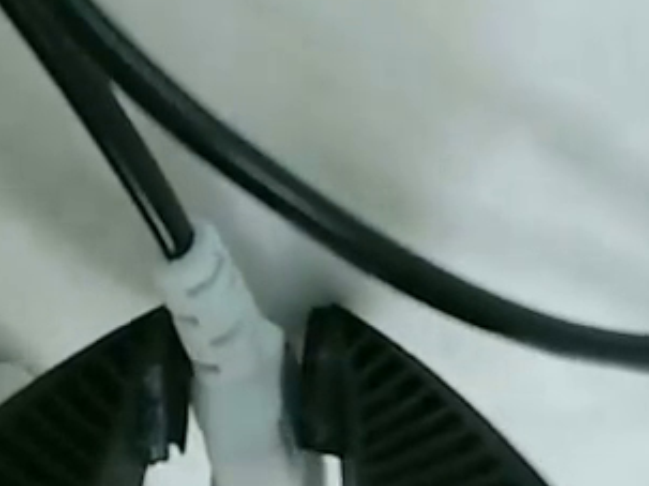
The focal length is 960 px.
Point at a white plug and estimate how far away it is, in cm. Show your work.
Pixel: (264, 480)
Edges: (194, 404), (292, 382)
Size in the image = √((292 − 194)² + (404 − 382)²) = 100 px
Real size ≈ 1.3 cm
Distance from the camera = focal length × real size ÷ size in the image = 960 × 1.3 ÷ 100 = 12.5 cm
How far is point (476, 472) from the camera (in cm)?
9.8
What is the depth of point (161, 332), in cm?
12.0
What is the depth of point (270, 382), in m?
0.119
